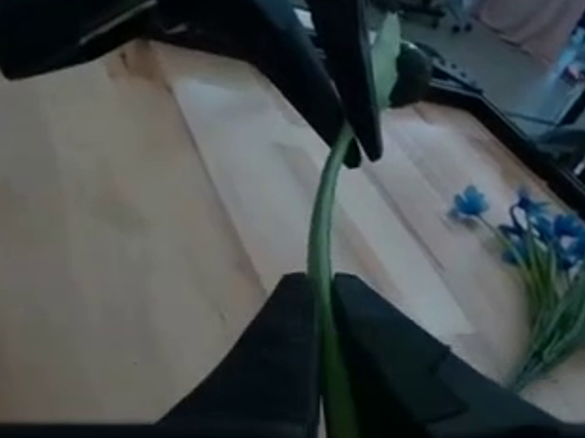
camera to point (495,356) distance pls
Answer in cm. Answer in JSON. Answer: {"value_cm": 35.6}
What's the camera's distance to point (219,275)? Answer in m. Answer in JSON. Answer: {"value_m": 0.305}
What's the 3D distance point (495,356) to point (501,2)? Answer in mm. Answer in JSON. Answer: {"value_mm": 4897}
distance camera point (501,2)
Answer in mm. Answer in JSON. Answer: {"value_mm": 4687}
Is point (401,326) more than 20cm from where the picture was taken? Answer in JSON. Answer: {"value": false}
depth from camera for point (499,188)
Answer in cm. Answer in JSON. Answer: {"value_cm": 55.0}
